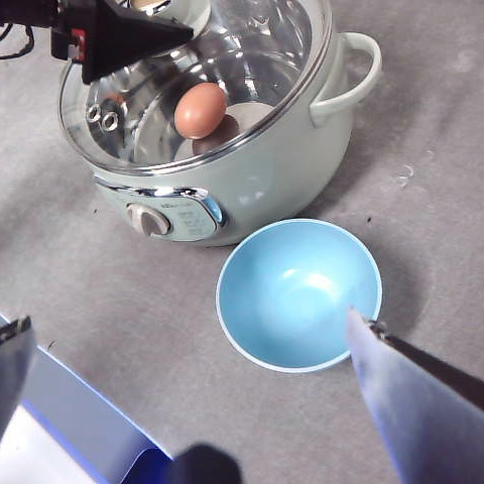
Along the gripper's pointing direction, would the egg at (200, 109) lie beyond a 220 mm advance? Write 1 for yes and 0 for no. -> 1
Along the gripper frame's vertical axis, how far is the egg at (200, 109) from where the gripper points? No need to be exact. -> Up: 34 mm
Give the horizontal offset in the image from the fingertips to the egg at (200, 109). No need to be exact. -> Right: 5 mm
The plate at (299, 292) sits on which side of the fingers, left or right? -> Right
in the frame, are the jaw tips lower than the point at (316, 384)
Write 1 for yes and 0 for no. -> 0
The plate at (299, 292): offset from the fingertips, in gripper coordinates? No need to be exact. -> Right: 88 mm, down: 107 mm, forward: 224 mm
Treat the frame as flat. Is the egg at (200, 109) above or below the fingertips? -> Above
